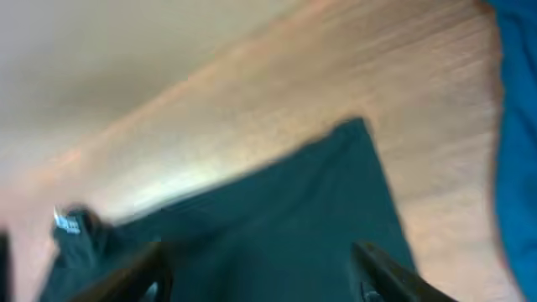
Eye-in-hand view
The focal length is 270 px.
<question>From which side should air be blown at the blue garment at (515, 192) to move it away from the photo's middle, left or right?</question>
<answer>left</answer>
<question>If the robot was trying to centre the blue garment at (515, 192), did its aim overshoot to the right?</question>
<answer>no</answer>
